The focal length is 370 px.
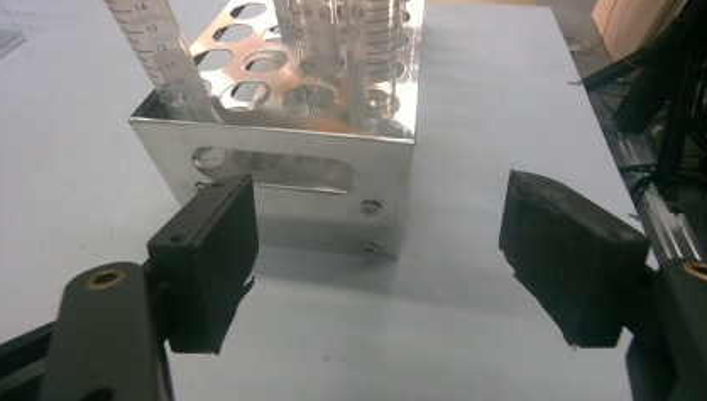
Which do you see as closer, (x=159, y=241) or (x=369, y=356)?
(x=159, y=241)

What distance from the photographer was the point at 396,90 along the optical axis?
0.448 ft

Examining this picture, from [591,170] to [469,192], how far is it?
7.6 centimetres

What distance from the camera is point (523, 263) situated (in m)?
0.094

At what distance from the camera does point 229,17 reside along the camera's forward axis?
17.9cm

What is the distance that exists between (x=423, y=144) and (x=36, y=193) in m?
0.226

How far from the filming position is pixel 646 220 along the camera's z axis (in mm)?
1025

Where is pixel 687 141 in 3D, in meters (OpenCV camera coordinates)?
(1.019, -0.181, 1.114)

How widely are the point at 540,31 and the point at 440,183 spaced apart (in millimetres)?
207

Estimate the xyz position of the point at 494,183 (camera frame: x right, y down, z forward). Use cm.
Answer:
(7.9, -1.0, 20.6)

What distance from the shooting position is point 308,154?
131 millimetres

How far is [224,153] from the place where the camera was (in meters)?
0.145

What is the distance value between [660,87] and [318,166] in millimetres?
1393

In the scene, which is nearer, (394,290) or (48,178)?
(394,290)

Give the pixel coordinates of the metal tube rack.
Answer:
(291, 156)

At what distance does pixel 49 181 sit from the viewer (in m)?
0.212

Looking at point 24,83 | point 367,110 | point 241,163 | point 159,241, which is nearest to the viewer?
point 159,241

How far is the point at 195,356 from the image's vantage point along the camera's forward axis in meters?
0.148
